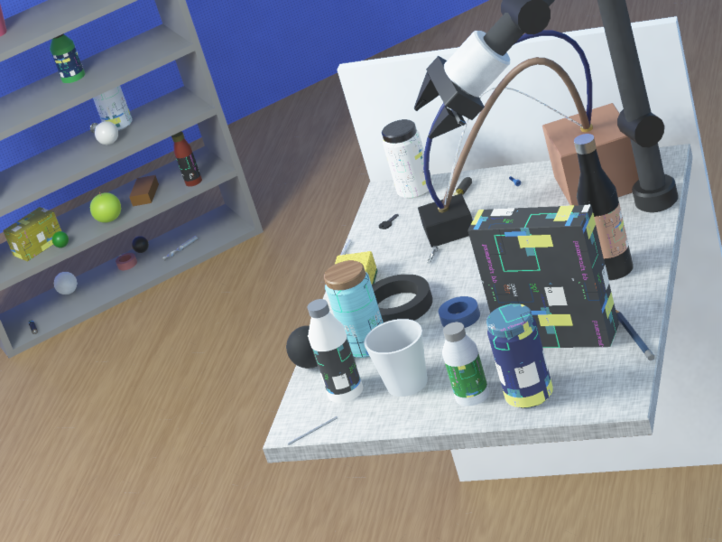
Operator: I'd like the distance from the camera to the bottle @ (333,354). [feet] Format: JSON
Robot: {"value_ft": 9.2}
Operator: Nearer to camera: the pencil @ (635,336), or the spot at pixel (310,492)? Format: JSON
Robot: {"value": "pencil @ (635,336)"}
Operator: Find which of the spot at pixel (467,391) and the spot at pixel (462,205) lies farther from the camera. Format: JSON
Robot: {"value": "spot at pixel (462,205)"}
